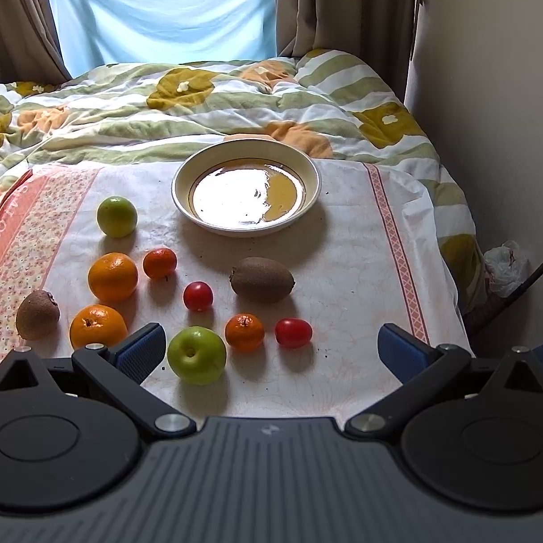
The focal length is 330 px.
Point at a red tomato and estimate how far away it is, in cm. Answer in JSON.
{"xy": [292, 332], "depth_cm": 30.8}
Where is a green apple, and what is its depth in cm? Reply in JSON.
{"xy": [196, 352], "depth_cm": 27.0}
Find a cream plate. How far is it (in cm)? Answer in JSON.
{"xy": [240, 187], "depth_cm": 46.6}
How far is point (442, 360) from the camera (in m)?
0.080
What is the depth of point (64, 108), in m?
1.016
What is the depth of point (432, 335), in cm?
31.7
